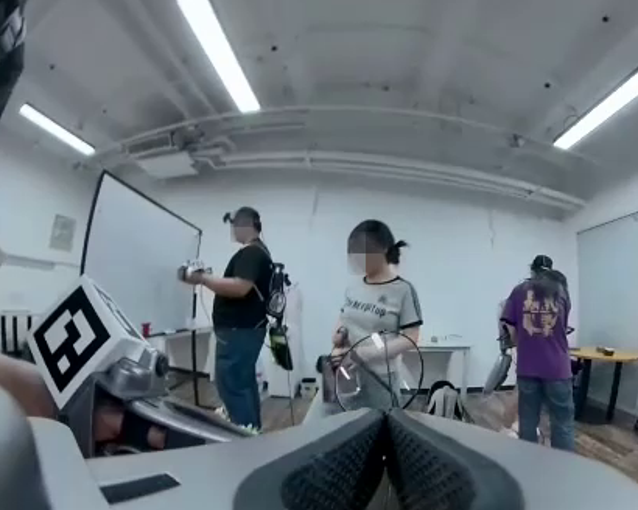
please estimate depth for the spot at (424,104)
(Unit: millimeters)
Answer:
Roughly 2847 mm from the viewpoint.
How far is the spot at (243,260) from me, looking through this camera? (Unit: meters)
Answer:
The camera is 1.504 m from the spot at (243,260).
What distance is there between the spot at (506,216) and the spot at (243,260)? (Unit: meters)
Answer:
approx 3.619 m
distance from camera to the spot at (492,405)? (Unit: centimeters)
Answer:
196.5 cm.
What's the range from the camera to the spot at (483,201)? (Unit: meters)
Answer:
Approximately 3.027 m.
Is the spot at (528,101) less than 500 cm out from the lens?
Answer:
yes
